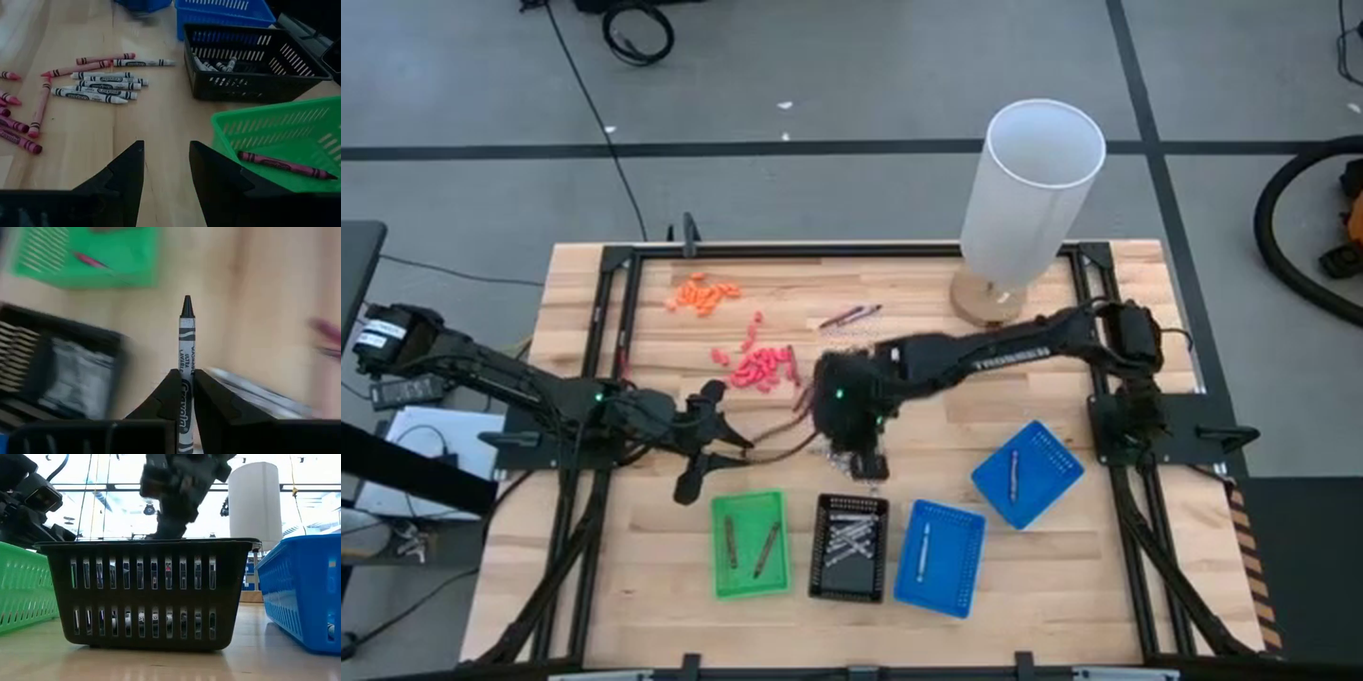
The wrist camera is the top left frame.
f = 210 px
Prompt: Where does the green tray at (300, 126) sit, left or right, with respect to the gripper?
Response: right

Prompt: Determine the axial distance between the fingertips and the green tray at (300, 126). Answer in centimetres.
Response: approx. 9.7 cm

